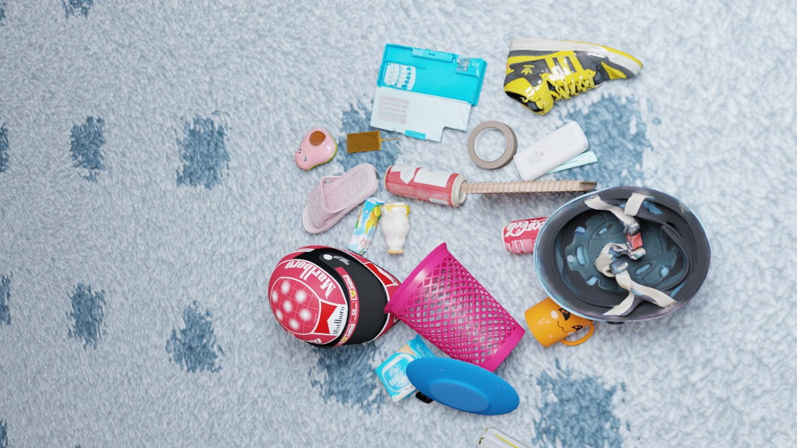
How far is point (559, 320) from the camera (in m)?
1.02
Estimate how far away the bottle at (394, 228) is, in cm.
121.2
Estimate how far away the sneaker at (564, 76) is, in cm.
102.2
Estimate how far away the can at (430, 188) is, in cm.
117.2
